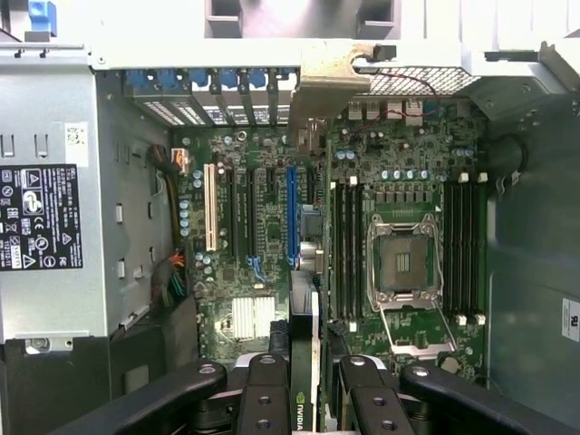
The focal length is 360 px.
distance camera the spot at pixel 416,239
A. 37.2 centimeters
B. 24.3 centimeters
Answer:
A
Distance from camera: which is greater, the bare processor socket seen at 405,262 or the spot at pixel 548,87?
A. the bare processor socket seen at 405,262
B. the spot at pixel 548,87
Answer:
A
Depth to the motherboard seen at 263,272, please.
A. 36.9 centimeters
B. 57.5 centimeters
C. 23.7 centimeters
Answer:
A
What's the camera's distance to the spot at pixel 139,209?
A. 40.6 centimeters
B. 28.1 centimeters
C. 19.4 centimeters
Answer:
B
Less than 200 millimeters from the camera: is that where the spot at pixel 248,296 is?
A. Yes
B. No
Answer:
B
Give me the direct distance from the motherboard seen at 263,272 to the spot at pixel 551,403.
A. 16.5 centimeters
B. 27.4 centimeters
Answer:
B
